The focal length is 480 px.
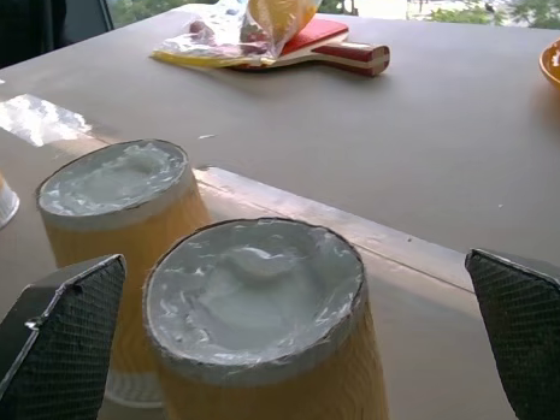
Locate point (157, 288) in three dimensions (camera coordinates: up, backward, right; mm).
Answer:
(-19, -114, -30)

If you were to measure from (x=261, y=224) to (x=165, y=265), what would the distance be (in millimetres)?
27

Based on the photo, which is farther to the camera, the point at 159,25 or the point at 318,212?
the point at 159,25

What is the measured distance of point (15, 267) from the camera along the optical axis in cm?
27.2

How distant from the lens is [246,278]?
0.116 meters

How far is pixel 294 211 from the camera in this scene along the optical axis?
0.288m

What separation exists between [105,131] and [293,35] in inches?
8.77

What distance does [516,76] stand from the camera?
1.366 feet

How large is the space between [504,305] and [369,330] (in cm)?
3.2

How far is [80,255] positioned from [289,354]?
0.091m

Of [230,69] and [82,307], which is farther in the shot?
[230,69]

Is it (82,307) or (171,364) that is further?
(171,364)

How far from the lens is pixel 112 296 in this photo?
0.322ft

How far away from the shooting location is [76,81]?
547 millimetres

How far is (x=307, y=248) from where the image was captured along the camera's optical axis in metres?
0.121

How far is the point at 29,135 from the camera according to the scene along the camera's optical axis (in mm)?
430

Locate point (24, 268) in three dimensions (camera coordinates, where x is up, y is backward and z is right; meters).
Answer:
(-0.035, -0.270, -0.149)

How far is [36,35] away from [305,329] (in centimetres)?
93.3

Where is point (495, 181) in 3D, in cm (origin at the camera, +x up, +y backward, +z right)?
(1.7, -29.4, 12.8)

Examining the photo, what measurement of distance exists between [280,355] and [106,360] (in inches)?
1.32

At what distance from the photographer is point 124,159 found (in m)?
0.175

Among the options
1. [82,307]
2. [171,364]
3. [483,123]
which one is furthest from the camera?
[483,123]

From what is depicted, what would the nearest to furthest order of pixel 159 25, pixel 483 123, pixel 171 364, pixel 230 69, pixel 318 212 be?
1. pixel 171 364
2. pixel 318 212
3. pixel 483 123
4. pixel 230 69
5. pixel 159 25
